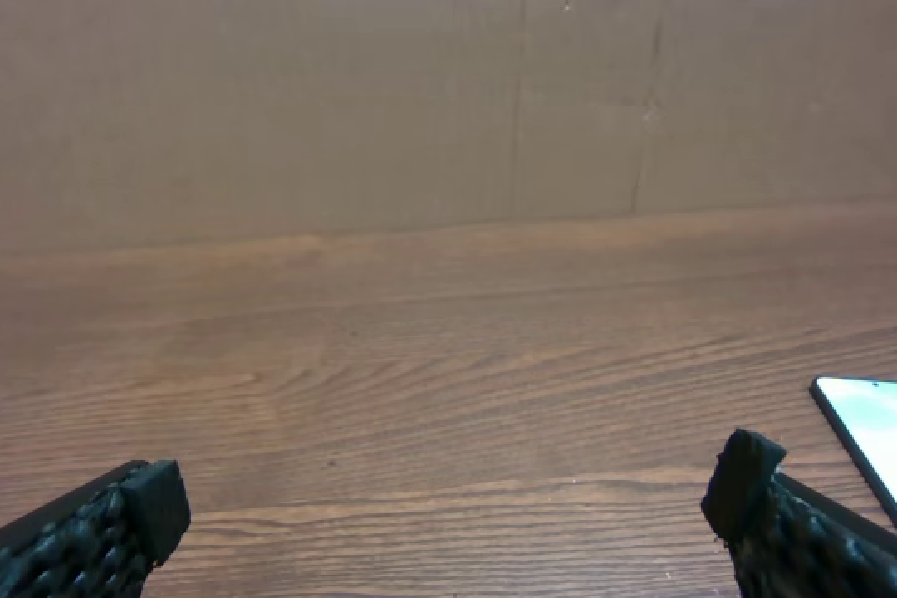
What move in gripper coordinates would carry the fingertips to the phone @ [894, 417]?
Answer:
Right 28.3 cm; down 13.4 cm; forward 19.0 cm.
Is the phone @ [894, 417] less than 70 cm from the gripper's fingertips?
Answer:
Yes.
